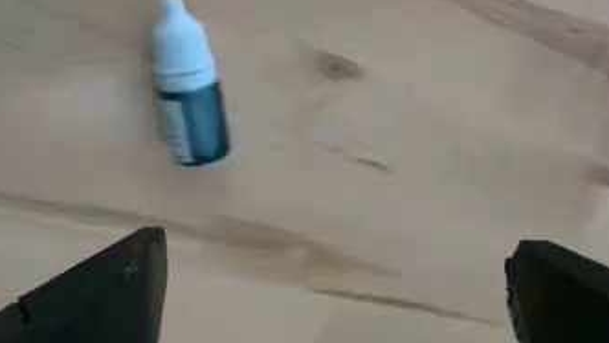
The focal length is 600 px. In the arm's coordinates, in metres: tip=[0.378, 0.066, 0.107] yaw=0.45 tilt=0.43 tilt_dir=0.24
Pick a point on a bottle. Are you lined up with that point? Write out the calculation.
Bottle: at (188, 90)
Going straight down, the gripper lands at: (207, 109)
Error right in the image ≈ -0.005 m
Error up in the image ≈ 0.006 m
Image right, in the arm's axes = (cos(yaw), sin(yaw)) = (cos(0.45), sin(0.45)) = (0.900, 0.435)
Image up, in the arm's axes = (-sin(yaw), cos(yaw)) = (-0.435, 0.900)
Move = error right * image right + error up * image up = -0.005 * (0.900, 0.435) + 0.006 * (-0.435, 0.900) = (-0.007, 0.003) m
New position = tip + move = (0.378, 0.066) + (-0.007, 0.003) = (0.371, 0.069) m
Distance to move = sqrt((-0.007)^2 + 0.003^2) = 0.008 m
Lined up (within 0.02 m)? 0.008 < 0.02, so yes
